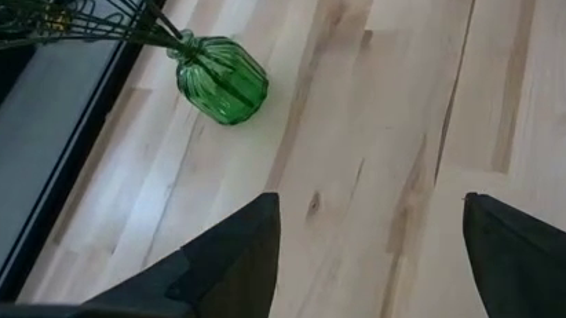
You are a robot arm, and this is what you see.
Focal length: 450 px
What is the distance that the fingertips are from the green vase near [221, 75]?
0.280 m
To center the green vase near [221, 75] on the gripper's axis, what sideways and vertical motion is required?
left 0.102 m, down 0.024 m
